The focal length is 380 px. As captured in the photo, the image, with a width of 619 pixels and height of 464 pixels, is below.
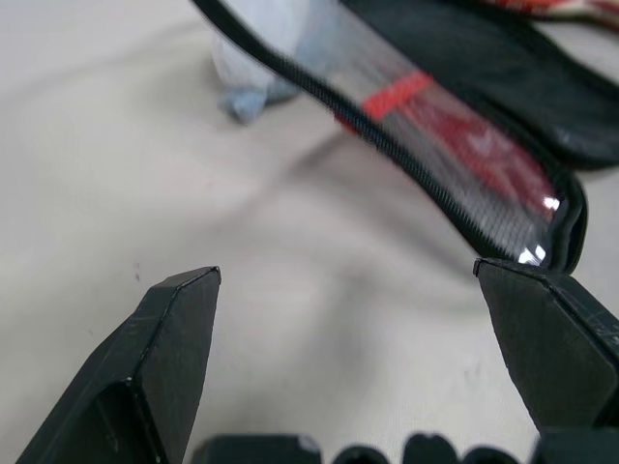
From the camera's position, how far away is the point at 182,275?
0.292 feet

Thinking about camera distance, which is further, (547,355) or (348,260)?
(348,260)

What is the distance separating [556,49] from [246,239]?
0.306 meters

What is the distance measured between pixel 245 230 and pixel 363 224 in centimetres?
5.2

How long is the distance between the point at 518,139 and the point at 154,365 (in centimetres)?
22.5

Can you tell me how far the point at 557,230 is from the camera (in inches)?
6.85

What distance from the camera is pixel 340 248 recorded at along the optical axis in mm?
163

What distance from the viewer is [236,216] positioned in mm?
166

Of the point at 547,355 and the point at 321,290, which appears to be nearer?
the point at 547,355

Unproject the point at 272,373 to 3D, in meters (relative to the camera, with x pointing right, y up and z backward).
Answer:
(-0.013, -0.048, -0.130)

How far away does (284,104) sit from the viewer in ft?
0.687

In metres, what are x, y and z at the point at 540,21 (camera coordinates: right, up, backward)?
(0.212, 0.195, -0.346)

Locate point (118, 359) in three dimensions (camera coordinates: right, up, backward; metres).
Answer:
(-0.031, -0.020, -0.061)

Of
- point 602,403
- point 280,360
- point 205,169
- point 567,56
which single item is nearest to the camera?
point 602,403

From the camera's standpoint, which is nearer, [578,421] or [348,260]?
[578,421]

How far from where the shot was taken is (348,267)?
0.158 meters

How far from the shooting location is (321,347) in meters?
0.138

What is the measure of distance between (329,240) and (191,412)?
0.320 ft

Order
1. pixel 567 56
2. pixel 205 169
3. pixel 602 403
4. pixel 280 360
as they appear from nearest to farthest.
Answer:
pixel 602 403
pixel 280 360
pixel 205 169
pixel 567 56

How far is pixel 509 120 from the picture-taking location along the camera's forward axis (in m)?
0.228

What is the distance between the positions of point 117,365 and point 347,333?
9.5 cm

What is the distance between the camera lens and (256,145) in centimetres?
19.2

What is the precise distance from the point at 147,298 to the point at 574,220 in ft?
0.622
